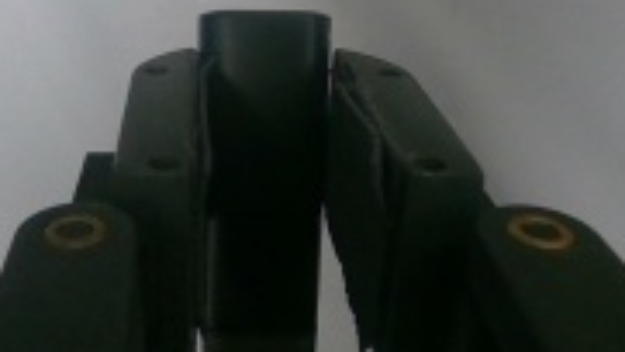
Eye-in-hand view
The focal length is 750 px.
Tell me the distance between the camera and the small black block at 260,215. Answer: 101 millimeters
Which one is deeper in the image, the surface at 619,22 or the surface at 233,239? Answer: the surface at 619,22
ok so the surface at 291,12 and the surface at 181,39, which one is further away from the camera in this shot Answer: the surface at 181,39
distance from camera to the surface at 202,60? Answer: 99 millimeters
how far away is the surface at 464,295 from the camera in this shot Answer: 80 millimeters
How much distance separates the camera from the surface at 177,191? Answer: 75 millimeters
